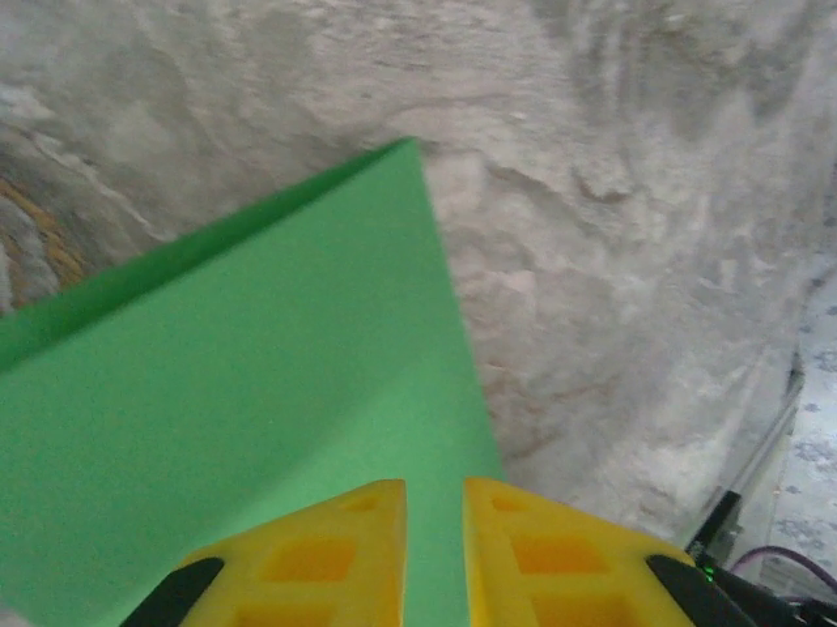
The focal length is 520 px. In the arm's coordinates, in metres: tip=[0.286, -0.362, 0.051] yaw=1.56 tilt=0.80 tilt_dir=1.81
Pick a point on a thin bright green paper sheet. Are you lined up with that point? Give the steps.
Thin bright green paper sheet: pixel (271, 365)
Spot straight below the gripper: (333, 445)
Gap right in the image: about -0.013 m
Gap up in the image: about 0.024 m
Image right, in the arm's axes = (cos(yaw), sin(yaw)) = (cos(1.56), sin(1.56)) = (0.011, 1.000)
Image up, in the arm's axes = (-sin(yaw), cos(yaw)) = (-1.000, 0.011)
Move = gap right * image right + gap up * image up = -0.013 * (0.011, 1.000) + 0.024 * (-1.000, 0.011) = (-0.024, -0.013) m
Goal = tip + move = (0.286, -0.362) + (-0.024, -0.013) = (0.262, -0.375) m
Distance to move = sqrt((-0.024)^2 + (-0.013)^2) = 0.027 m
Lined up (within 0.02 m)? 0.027 >= 0.02, so no
